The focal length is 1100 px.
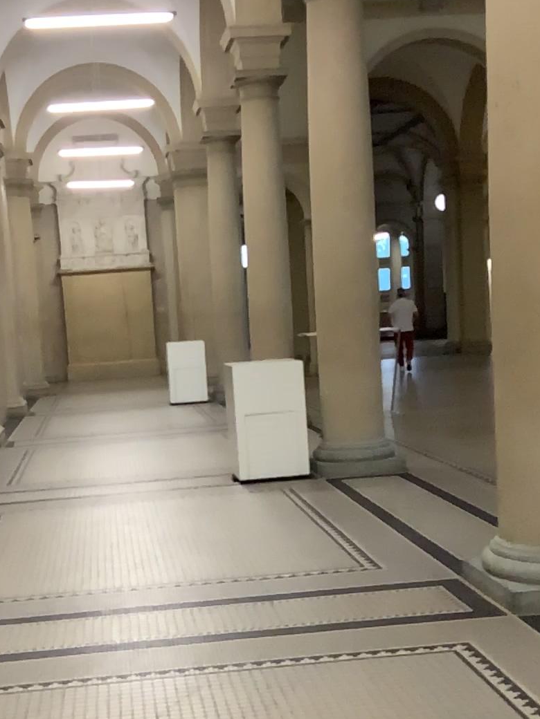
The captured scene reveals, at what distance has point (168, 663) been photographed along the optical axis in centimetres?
447

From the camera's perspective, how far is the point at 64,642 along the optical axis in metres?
4.66

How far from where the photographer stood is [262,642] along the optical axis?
15.3 feet

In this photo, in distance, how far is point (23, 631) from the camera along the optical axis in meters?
4.74
